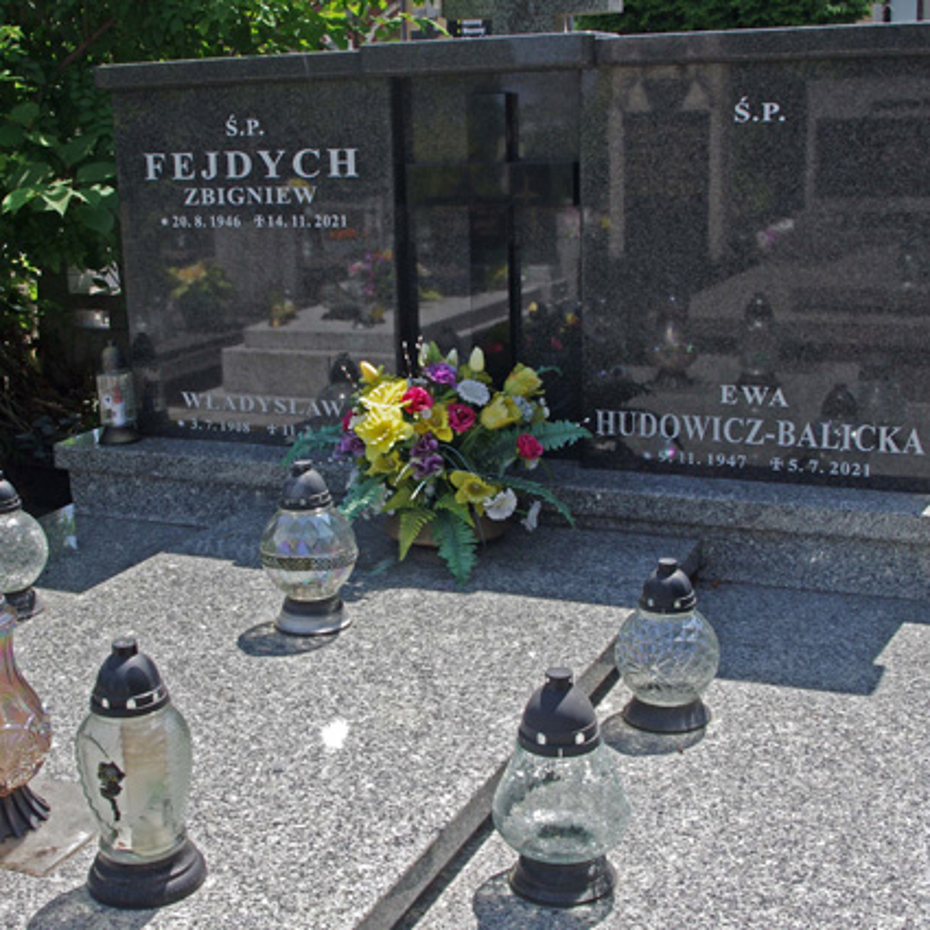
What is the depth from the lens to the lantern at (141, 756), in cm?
167.0
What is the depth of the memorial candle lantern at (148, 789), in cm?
167.0
